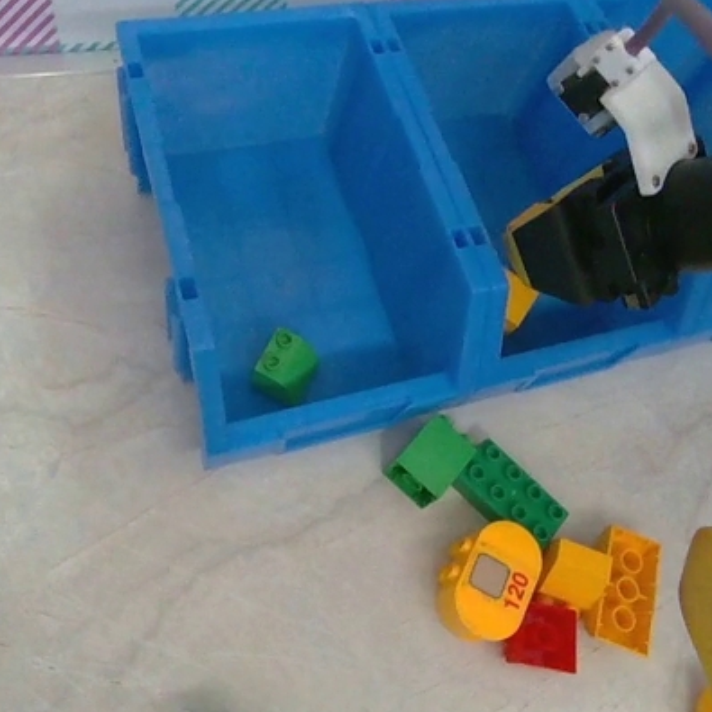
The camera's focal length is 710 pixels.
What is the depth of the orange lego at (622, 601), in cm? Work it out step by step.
True span ≈ 6.2 cm
Opposite edges: (615, 643), (634, 533)
Apparent span = √((634 - 615)² + (643 - 533)²) = 112 px
Depth = focal length × true span / apparent span = 710 × 6.2 / 112 = 39.3 cm
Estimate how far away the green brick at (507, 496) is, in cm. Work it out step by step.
True span ≈ 6.3 cm
Opposite edges: (469, 461), (553, 538)
Apparent span = √((553 - 469)² + (538 - 461)²) = 114 px
Depth = focal length × true span / apparent span = 710 × 6.3 / 114 = 39.2 cm
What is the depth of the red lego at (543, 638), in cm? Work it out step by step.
True span ≈ 3.1 cm
Opposite edges: (539, 665), (549, 605)
Apparent span = √((549 - 539)² + (665 - 605)²) = 61 px
Depth = focal length × true span / apparent span = 710 × 3.1 / 61 = 36.1 cm
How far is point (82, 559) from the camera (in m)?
0.37
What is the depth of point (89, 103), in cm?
50.1
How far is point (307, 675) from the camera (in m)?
0.37
